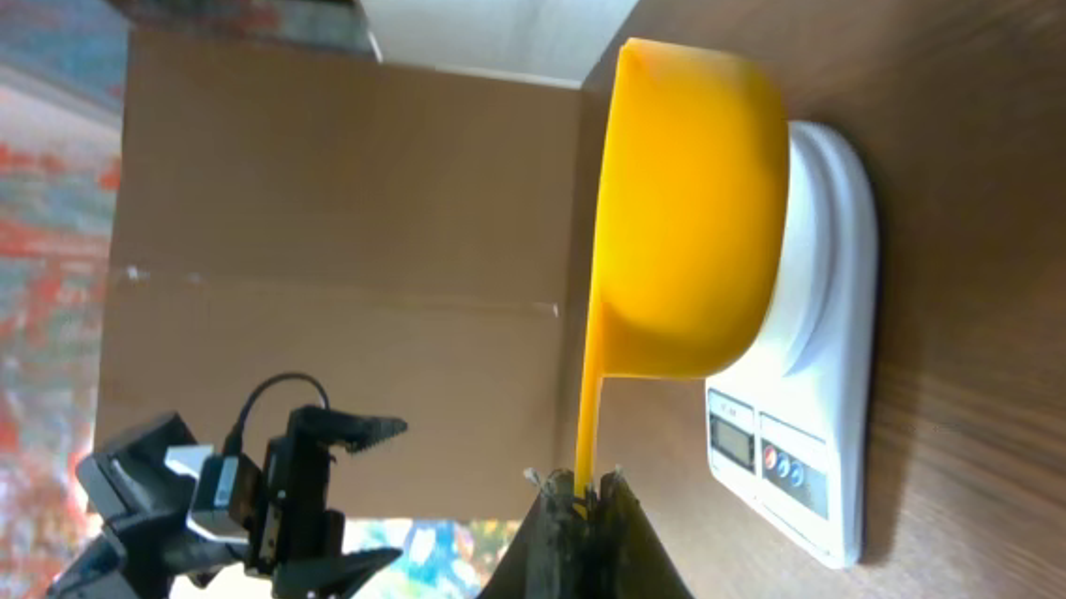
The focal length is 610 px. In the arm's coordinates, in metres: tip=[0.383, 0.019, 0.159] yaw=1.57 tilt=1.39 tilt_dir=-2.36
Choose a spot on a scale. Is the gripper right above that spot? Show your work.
Scale: pixel (785, 400)
Where the gripper would land: right of the picture
Error right in the picture: about -0.188 m
Error up in the picture: about 0.048 m
Picture right, in the arm's axes = (cos(yaw), sin(yaw)) = (cos(1.57), sin(1.57)) = (0.001, 1.000)
Picture up, in the arm's axes = (-sin(yaw), cos(yaw)) = (-1.000, 0.001)
Move = error right * picture right + error up * picture up = -0.188 * (0.001, 1.000) + 0.048 * (-1.000, 0.001) = (-0.048, -0.188) m
Target = tip + move = (0.383, 0.019) + (-0.048, -0.188) = (0.335, -0.169) m
Length of the move = sqrt((-0.048)^2 + (-0.188)^2) = 0.194 m
Lined up (within 0.02 m)? 0.194 >= 0.02, so no
